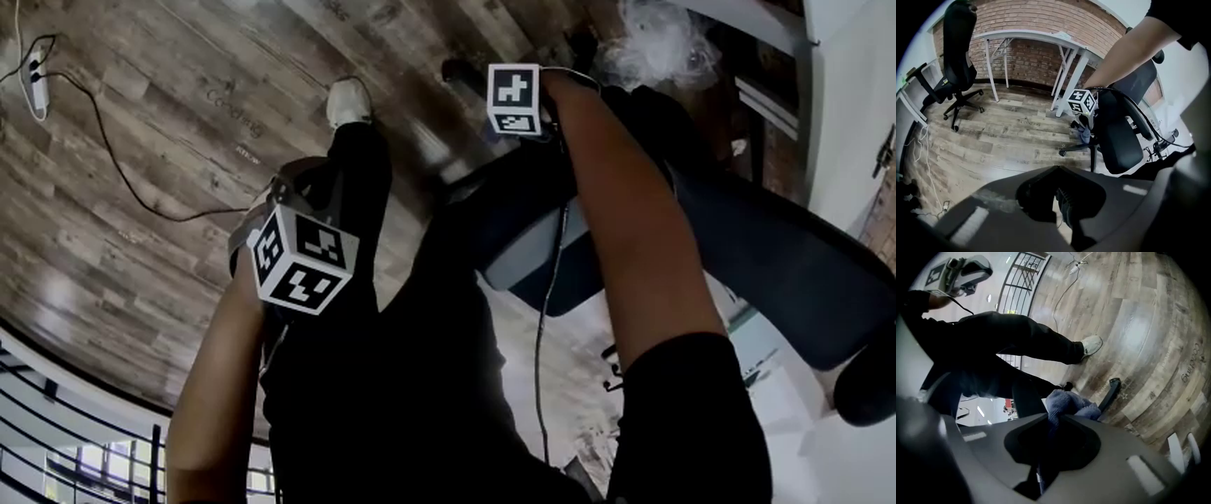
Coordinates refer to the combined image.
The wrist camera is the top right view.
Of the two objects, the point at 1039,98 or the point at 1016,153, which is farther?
the point at 1039,98

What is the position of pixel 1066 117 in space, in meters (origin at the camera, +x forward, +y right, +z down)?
(0.968, 0.138, -0.157)

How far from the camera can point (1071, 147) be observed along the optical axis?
693 millimetres

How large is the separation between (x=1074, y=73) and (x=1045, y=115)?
548mm

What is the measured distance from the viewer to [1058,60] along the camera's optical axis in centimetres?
77.3

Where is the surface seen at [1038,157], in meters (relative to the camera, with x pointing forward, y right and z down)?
(0.619, -0.150, 0.246)

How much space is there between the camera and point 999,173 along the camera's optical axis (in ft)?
1.476

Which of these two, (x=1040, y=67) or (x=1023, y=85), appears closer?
(x=1040, y=67)

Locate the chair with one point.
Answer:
(1120, 136)

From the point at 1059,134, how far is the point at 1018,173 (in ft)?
1.771

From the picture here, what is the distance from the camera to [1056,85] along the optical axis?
3.188 feet

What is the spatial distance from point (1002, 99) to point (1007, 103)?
11.4cm

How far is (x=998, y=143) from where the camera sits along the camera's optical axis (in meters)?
0.561

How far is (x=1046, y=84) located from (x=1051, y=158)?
1.070 m

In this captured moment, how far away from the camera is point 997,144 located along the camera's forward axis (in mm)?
550

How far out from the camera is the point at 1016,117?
2.444 ft

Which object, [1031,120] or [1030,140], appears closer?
[1030,140]

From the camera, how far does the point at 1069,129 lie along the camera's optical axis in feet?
2.881
